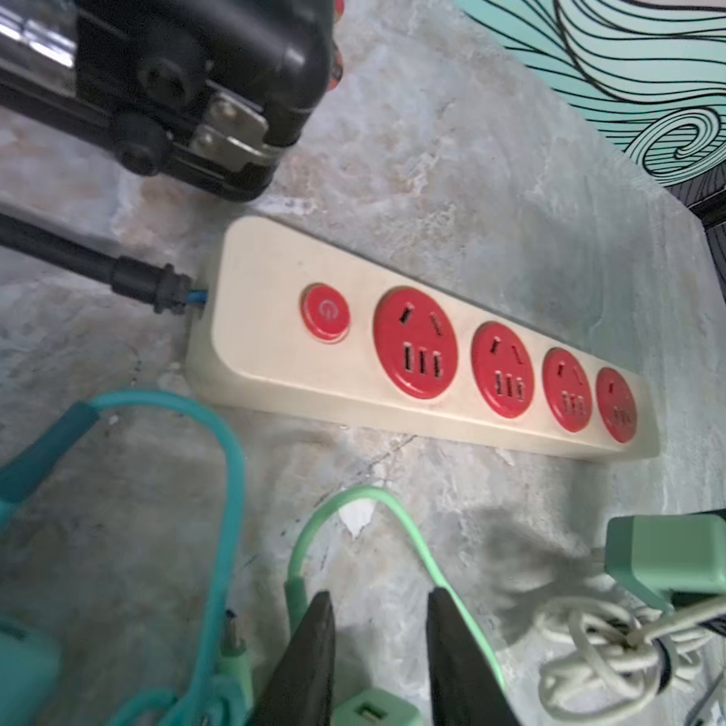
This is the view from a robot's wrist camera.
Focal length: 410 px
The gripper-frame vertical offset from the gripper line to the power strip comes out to 3.3 cm up.
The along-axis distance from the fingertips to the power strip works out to 6.6 cm.
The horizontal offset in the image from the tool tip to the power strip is 1.1 cm to the right.
